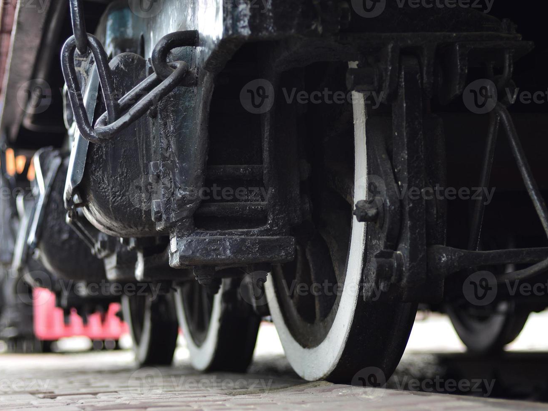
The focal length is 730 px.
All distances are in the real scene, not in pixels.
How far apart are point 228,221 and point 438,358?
437 centimetres

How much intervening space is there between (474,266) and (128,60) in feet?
4.61

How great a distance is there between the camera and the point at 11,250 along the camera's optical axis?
588 cm

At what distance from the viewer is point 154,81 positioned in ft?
7.44

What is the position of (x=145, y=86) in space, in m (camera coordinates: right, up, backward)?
(-0.40, 0.37, -2.25)

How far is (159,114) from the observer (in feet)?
7.56

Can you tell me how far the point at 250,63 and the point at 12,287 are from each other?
6492 mm

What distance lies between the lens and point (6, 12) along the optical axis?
3.66m

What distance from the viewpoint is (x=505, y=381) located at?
4.11m

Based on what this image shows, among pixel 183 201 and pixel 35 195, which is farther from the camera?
pixel 35 195

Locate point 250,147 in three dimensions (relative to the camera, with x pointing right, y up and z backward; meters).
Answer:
(-0.08, 0.20, -2.45)

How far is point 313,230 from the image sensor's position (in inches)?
102

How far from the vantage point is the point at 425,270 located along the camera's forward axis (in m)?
1.99

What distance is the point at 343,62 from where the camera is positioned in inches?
96.5

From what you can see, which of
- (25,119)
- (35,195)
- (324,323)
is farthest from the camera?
(25,119)

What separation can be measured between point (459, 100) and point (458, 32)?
736 mm

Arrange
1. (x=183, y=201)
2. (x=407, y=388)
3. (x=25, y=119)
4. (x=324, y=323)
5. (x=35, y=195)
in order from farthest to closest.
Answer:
1. (x=25, y=119)
2. (x=35, y=195)
3. (x=407, y=388)
4. (x=324, y=323)
5. (x=183, y=201)

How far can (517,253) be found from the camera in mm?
2015

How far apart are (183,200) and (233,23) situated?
60 cm

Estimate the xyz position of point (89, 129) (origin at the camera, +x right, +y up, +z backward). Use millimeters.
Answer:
(-564, 233, -2234)

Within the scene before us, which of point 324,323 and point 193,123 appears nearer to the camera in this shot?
point 193,123

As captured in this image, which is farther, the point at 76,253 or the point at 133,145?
the point at 76,253

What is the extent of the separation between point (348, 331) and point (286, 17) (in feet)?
3.45
